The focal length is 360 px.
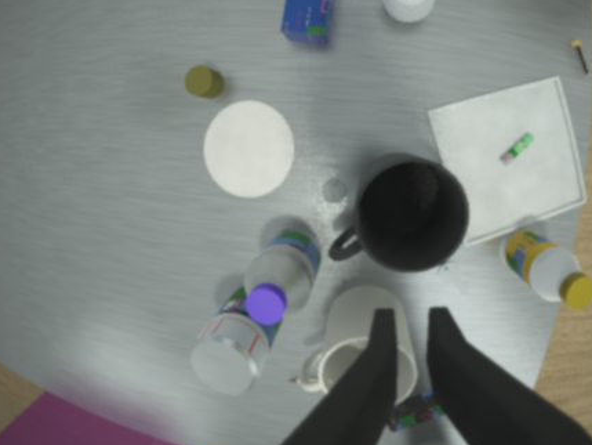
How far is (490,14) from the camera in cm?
29.3

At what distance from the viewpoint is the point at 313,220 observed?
0.38 metres

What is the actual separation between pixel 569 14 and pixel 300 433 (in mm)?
458

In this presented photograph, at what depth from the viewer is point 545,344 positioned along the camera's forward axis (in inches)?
14.32

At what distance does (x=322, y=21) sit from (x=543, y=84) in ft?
0.80

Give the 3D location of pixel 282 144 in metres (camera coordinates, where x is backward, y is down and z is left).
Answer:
(-0.365, -0.080, 0.015)

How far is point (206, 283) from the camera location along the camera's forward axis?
1.391 feet

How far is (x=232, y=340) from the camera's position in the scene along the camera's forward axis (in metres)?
0.30

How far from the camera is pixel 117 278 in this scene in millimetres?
452

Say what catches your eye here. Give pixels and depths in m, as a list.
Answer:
- bottle (282,275): 0.286 m
- battery (516,149): 0.310 m
- coin (333,191): 0.368 m
- can (232,347): 0.293 m
- mug (406,214): 0.357 m

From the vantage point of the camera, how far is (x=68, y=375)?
53.5 centimetres

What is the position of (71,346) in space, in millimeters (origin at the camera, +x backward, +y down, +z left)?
(-511, 210, 390)

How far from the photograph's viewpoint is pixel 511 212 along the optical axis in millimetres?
335

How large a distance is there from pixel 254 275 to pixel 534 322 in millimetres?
338
